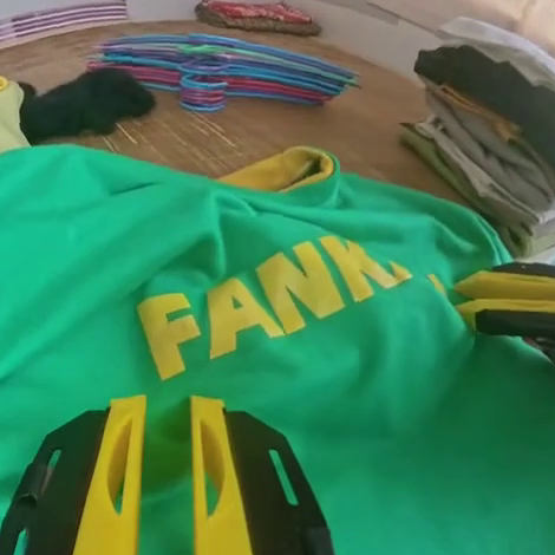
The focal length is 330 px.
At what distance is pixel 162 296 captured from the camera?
0.18 m

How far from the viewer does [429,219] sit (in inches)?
14.91

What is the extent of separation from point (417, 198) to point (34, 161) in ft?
1.31

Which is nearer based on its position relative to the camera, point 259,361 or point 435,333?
point 259,361

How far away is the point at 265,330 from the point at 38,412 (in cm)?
12.7

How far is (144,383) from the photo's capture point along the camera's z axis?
0.482ft

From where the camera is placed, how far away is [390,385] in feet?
0.64

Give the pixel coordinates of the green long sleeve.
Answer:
[313,458]

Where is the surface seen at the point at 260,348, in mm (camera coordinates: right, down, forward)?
(-9, 38, 179)

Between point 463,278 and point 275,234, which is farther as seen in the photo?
point 463,278

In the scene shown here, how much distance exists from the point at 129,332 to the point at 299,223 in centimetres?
14.0

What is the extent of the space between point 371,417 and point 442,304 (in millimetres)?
102

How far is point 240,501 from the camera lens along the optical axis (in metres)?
0.07

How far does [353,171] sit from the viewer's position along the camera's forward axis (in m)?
0.48

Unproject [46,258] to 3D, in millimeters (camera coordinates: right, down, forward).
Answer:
(-111, -17, 141)

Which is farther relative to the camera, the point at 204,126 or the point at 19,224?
the point at 204,126

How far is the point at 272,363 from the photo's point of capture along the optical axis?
0.18 m

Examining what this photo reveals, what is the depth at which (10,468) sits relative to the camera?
0.09m
